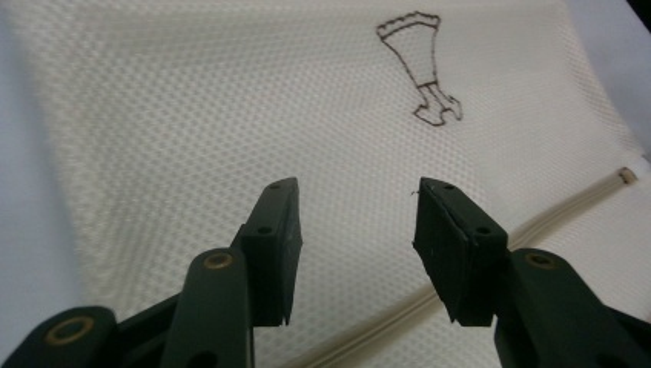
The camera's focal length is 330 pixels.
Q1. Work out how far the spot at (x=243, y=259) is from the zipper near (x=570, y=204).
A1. Around 27.8 cm.

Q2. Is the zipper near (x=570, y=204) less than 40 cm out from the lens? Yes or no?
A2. Yes

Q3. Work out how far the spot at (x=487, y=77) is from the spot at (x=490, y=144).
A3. Roughly 6.0 cm.

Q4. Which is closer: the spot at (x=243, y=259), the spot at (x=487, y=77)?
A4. It looks like the spot at (x=243, y=259) is nearer.

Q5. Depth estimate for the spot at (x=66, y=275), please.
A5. Approximately 12.1 cm.

